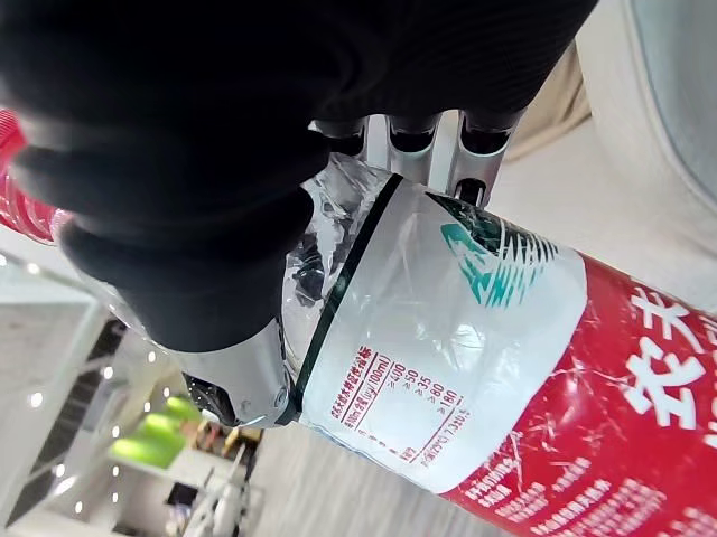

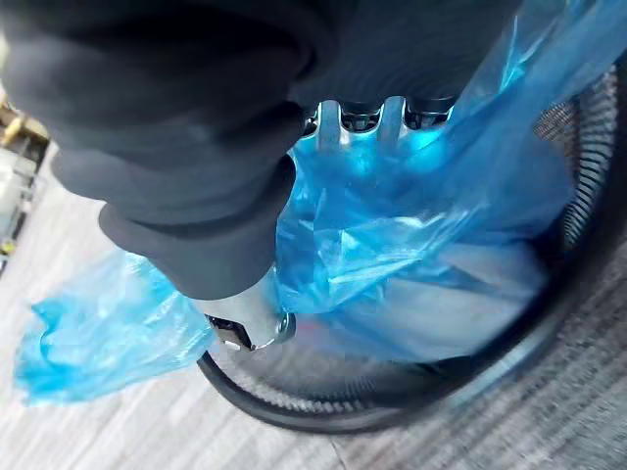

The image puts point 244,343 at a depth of 11.8 cm.
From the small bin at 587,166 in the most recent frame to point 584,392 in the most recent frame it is 14.1 cm.
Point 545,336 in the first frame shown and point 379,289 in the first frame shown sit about 4.2 cm from each other.
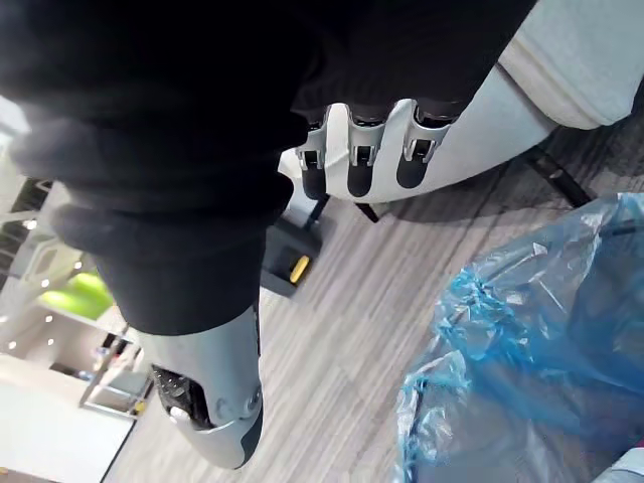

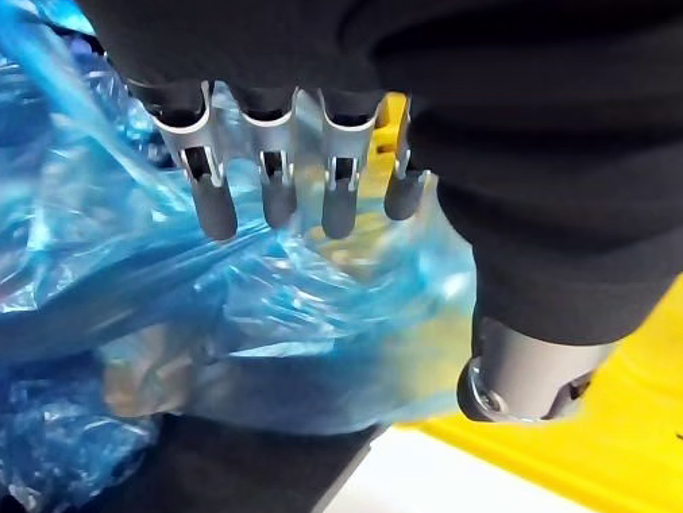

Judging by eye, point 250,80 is 8.6 cm from the camera.
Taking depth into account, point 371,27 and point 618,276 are 6.0 cm apart.
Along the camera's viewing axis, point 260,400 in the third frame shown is 10.5 cm out.
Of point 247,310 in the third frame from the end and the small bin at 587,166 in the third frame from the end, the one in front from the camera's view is point 247,310 in the third frame from the end.
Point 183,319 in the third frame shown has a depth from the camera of 7.1 cm.
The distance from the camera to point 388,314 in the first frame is 8.5 cm.
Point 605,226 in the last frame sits 6.4 cm from the camera.
